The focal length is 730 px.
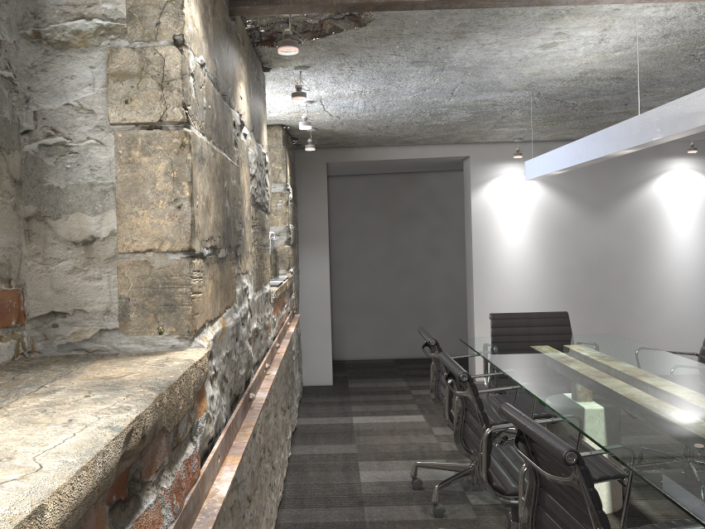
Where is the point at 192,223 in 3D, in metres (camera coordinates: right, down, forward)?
(-0.35, -0.09, 1.58)

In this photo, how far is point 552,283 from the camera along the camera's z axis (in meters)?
6.69

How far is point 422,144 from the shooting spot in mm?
6606

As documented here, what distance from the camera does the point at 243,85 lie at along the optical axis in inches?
103

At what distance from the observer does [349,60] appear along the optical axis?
11.3 ft

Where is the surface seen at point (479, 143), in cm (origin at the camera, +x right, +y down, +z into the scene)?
(114, -109, 663)

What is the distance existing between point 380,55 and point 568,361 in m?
1.67

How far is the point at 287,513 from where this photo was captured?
139 inches

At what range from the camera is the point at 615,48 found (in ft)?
11.1

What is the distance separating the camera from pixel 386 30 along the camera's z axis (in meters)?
2.96

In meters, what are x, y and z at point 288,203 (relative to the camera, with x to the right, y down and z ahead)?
(-0.46, -0.45, 5.32)

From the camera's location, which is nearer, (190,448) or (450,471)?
(190,448)

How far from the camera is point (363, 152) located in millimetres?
6603

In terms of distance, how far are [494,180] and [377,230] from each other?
5.66ft

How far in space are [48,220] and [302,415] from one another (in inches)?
163

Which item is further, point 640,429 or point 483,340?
point 483,340

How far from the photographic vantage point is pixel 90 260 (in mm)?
1568

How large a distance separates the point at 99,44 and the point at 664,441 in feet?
5.97

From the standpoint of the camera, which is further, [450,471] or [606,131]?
[450,471]

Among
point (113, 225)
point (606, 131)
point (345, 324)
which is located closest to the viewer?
point (113, 225)

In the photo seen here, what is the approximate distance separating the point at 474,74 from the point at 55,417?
3.24m

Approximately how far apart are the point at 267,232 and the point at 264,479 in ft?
3.79

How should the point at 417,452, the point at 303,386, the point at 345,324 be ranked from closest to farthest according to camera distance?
the point at 417,452 < the point at 303,386 < the point at 345,324
